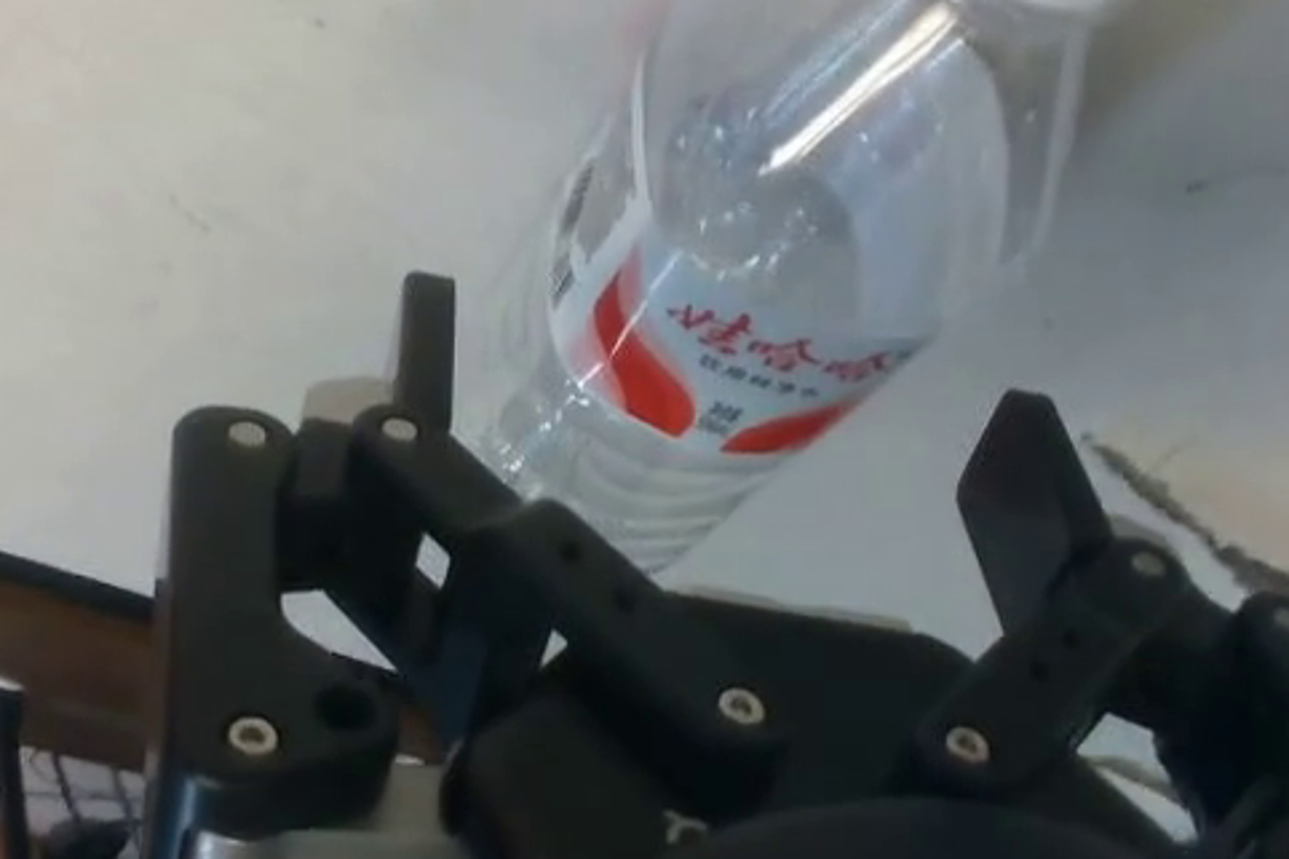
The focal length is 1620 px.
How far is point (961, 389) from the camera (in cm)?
38.6
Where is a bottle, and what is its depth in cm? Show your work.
Position in the image: (792, 258)
Opposite edges: (626, 91), (1002, 279)
Apparent size = sqrt((1002 - 626)**2 + (279 - 91)**2) = 420 px
Actual size ~ 6.4 cm
Depth = focal length * actual size / apparent size = 1620 * 6.4 / 420 = 24.7 cm
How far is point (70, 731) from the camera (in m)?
1.105
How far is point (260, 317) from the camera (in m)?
0.407
